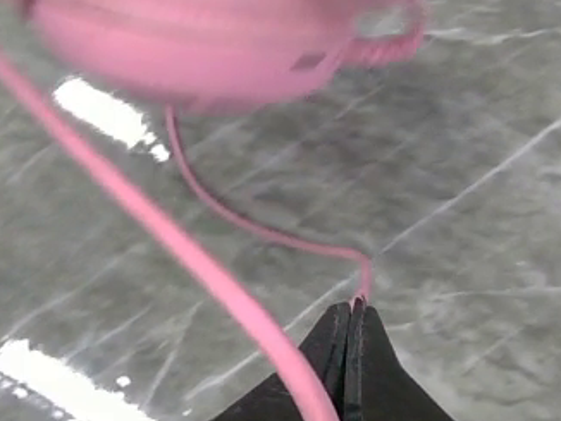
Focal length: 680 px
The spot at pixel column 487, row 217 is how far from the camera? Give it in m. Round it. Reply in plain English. Seen from the camera, the spot at pixel column 487, row 217 lies at a depth of 0.35 metres.
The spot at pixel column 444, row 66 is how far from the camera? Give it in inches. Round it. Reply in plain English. The camera sees the spot at pixel column 444, row 66 at a depth of 15 inches.
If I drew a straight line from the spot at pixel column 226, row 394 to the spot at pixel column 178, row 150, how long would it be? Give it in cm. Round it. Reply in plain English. Between the spot at pixel column 226, row 394 and the spot at pixel column 178, row 150, the distance is 13 centimetres.
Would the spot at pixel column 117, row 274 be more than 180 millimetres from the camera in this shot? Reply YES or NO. YES.
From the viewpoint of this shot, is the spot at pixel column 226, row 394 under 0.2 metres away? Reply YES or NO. NO.
